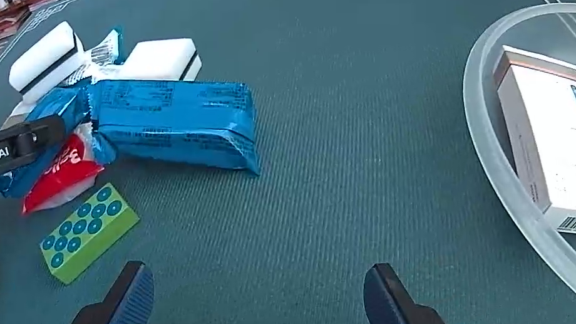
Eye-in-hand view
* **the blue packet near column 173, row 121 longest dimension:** 8.9 cm.
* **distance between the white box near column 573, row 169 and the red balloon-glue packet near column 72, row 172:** 26.8 cm.
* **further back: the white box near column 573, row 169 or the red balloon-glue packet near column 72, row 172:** The red balloon-glue packet.
